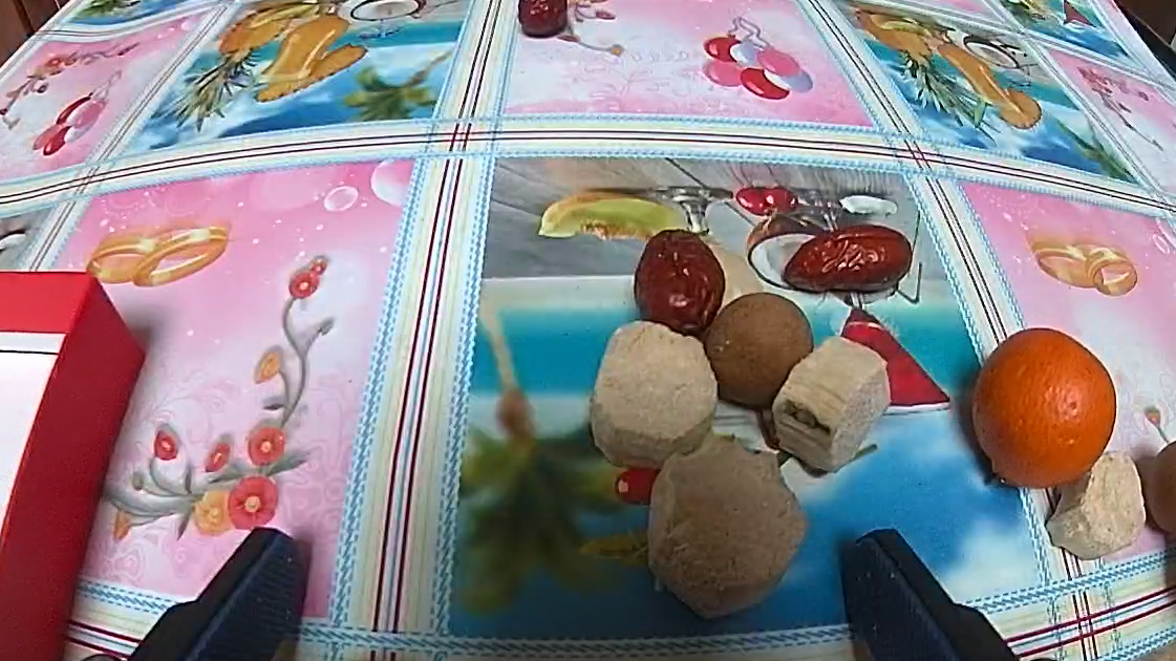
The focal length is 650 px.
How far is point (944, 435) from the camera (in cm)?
12.6
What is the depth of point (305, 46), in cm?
22.4
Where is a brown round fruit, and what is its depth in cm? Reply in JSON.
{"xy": [756, 339], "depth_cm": 11.8}
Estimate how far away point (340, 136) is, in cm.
18.4
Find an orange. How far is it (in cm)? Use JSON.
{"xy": [1042, 414], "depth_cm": 10.2}
